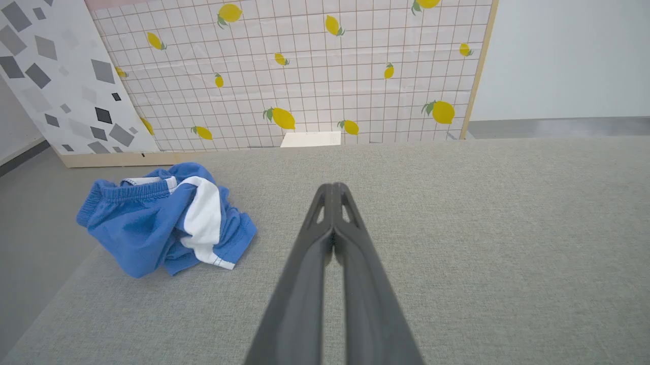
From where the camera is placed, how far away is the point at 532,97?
0.974 m

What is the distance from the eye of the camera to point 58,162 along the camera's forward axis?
4.247ft

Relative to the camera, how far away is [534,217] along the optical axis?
269 millimetres

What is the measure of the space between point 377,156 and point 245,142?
754 millimetres

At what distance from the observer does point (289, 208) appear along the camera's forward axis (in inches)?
12.53

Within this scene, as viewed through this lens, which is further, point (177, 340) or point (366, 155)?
point (366, 155)

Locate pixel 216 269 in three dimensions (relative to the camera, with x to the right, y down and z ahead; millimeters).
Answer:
(-113, 102, 255)

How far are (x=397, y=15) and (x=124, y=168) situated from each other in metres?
1.337

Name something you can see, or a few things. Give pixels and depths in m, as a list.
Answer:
- garment (162,222): 0.227 m

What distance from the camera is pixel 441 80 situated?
2.700 ft

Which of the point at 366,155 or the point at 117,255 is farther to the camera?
the point at 366,155

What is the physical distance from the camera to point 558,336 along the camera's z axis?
7.02 inches

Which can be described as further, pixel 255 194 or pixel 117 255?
pixel 255 194

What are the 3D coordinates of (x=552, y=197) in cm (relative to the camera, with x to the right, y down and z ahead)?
(27.8, 3.2, 29.1)

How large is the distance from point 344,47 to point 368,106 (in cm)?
21.6

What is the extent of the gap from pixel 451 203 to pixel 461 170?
8.1cm

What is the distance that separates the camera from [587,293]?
7.82 inches

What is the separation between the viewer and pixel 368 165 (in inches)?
15.05
